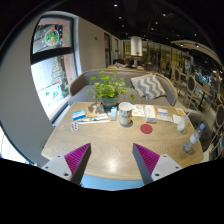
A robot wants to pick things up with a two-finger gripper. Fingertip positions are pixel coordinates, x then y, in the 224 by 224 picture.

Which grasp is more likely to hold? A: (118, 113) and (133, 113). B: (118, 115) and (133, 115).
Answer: A

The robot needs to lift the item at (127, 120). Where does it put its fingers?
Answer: [[118, 112], [132, 113]]

